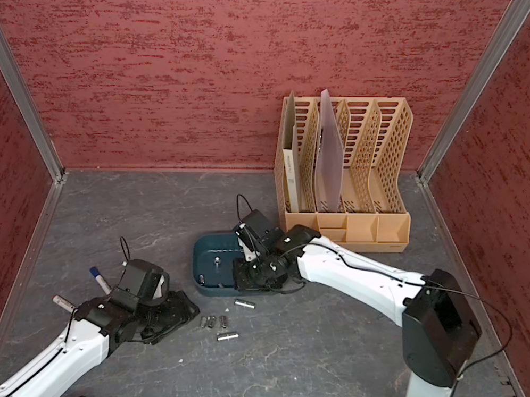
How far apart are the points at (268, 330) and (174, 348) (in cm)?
22.3
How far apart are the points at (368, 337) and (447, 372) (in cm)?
44.1
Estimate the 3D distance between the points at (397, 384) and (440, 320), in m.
0.45
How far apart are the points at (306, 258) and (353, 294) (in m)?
0.09
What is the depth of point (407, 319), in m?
0.47
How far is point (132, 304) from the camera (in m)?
0.64
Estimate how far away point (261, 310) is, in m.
0.94
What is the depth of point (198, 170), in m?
1.27
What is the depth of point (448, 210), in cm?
115.9
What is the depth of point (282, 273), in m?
0.64
